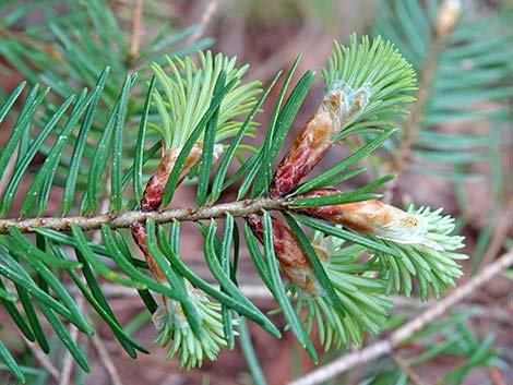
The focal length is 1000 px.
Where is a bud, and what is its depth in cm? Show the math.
Location: (389, 221)
Endpoints: (300, 196), (462, 238)
Size in pixels = sqrt((462 - 300)**2 + (238 - 196)**2) = 167 px
Real size ~ 3.4 cm
Distance from the camera = focal length * real size / size in pixels = 1000 * 3.4 / 167 = 20.4 cm
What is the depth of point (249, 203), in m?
0.206
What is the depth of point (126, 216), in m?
0.207
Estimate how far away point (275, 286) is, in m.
0.197
